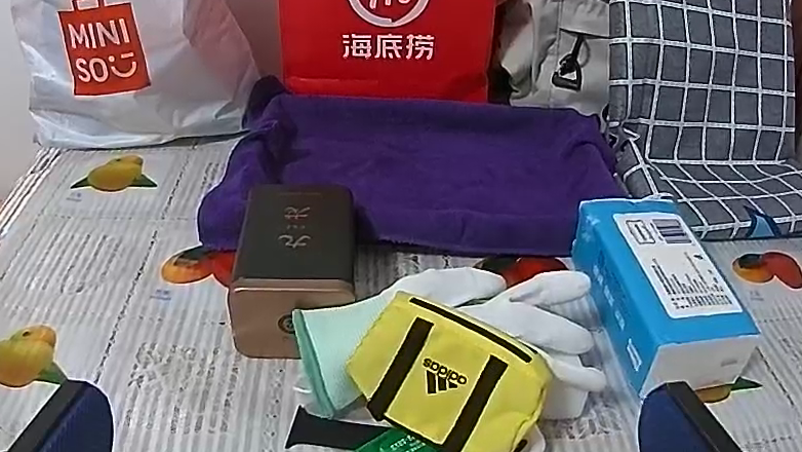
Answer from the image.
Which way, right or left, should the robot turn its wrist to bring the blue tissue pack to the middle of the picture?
right
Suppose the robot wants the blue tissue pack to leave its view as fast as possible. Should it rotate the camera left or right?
left
